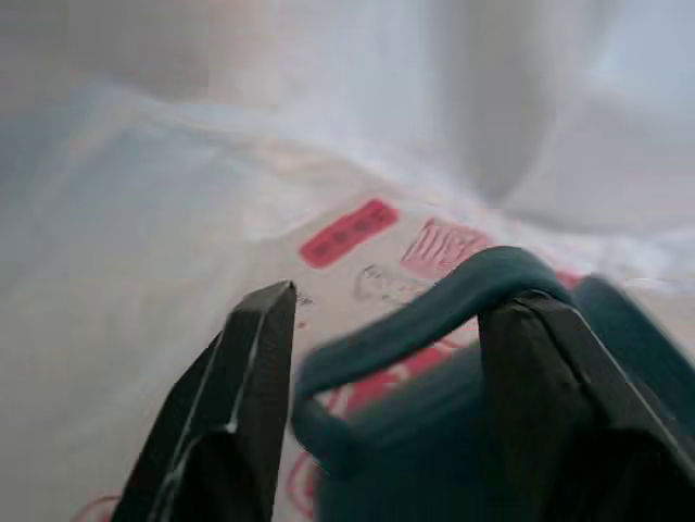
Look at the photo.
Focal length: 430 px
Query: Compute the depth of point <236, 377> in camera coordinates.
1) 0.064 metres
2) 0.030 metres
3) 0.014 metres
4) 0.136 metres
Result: 1
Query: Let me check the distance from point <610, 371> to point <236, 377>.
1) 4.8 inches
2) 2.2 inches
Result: 2
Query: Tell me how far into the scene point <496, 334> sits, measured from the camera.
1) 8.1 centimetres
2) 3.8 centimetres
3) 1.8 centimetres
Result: 1
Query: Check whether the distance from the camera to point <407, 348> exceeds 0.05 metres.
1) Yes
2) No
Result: 1
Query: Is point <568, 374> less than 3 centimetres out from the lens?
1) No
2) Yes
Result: 1
